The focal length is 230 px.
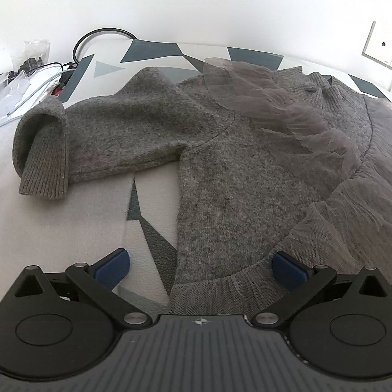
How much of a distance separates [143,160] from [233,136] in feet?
0.281

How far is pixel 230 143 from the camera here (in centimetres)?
19.8

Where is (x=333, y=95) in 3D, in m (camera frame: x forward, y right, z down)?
(0.252, 0.195, -0.145)

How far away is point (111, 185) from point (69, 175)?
47 millimetres

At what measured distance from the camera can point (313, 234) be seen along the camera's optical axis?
0.149 meters

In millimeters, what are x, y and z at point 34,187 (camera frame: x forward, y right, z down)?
(171, -151, -8)

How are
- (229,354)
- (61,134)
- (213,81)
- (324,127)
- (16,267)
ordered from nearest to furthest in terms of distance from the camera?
(229,354) < (16,267) < (61,134) < (324,127) < (213,81)

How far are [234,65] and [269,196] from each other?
199 millimetres

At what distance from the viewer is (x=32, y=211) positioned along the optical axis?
17.3 cm

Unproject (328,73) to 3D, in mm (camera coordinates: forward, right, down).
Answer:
(335, 257, -242)

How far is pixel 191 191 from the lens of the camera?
0.175 m

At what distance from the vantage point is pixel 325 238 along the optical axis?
0.146 m

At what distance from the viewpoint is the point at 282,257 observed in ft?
0.398

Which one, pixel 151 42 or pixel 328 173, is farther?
pixel 151 42

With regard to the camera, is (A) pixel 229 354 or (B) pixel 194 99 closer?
(A) pixel 229 354

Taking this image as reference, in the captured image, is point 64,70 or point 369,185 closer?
point 369,185

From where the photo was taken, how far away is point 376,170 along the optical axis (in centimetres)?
18.5

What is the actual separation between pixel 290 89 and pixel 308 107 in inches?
2.15

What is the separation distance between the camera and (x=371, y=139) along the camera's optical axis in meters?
0.218

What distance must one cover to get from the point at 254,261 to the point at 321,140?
5.65 inches

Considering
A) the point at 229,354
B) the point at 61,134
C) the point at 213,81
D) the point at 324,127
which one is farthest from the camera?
the point at 213,81

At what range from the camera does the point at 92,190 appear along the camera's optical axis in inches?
7.29

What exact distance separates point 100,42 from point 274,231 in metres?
0.450
